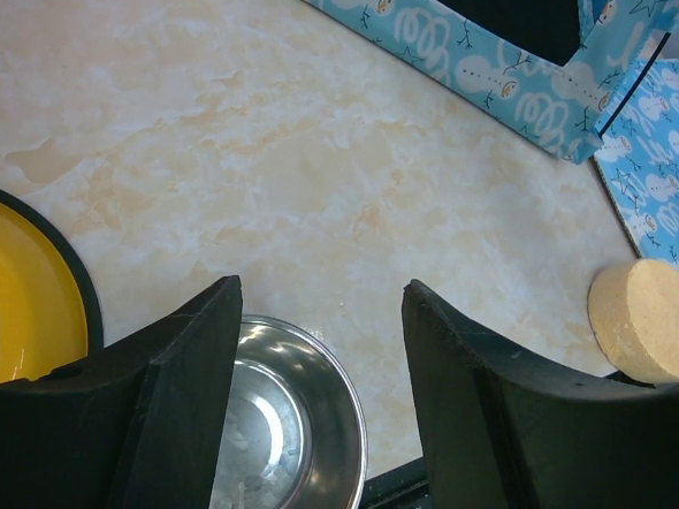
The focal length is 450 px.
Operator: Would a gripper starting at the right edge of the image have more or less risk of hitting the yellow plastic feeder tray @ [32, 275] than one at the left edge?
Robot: less
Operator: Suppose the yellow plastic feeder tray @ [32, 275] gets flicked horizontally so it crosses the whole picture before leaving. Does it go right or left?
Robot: right
